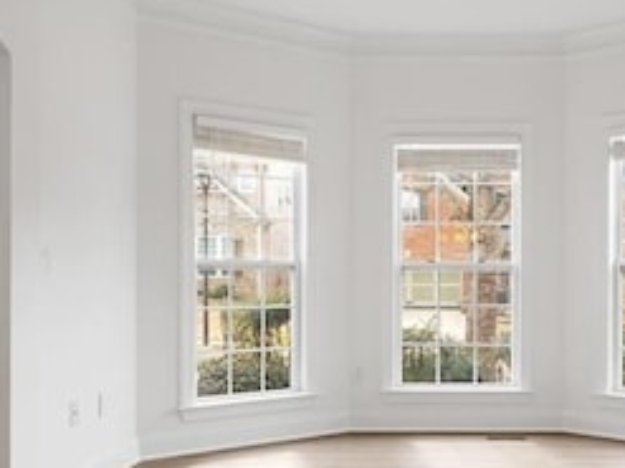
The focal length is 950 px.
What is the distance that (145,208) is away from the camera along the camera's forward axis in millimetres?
5951

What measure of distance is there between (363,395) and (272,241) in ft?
4.15

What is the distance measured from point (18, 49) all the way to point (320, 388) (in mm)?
3161

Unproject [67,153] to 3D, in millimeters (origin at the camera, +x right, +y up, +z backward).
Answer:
(-1179, 391, -4933)

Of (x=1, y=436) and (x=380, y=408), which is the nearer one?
(x=1, y=436)

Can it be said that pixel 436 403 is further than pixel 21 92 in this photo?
Yes

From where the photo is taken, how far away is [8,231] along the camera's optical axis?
419 centimetres

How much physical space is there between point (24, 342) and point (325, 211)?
8.90 ft

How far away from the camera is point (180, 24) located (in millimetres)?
6088

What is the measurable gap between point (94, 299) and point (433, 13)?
274 cm

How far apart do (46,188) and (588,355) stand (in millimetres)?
3664

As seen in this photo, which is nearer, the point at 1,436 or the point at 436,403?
the point at 1,436

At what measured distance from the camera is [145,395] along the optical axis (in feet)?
19.3

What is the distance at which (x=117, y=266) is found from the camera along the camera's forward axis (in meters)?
5.61

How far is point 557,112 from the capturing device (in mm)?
6514

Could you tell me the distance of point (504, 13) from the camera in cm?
602

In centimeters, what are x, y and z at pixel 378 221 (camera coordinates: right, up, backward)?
(47, 9, -666)

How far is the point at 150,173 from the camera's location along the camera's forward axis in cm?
598

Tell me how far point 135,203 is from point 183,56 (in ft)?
3.18

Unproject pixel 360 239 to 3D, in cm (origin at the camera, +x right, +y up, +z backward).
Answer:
(35, -4, -668)

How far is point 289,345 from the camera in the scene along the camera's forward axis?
650 centimetres
